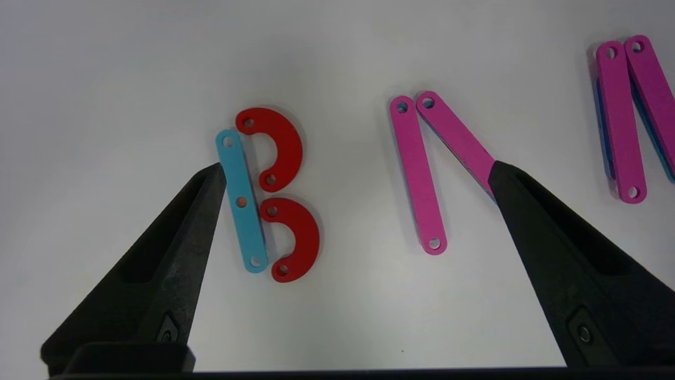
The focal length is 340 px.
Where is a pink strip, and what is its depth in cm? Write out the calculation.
Location: (402, 107)
Endpoints: (405, 178), (430, 172)
Size in the image = √((430 − 405)² + (178 − 172)²) = 26 px
Actual size ≈ 2.1 cm
Distance from the camera = focal length × actual size ÷ size in the image = 340 × 2.1 ÷ 26 = 27.5 cm
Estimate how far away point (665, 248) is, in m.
0.281
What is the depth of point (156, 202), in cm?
29.7
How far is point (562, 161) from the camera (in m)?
0.282
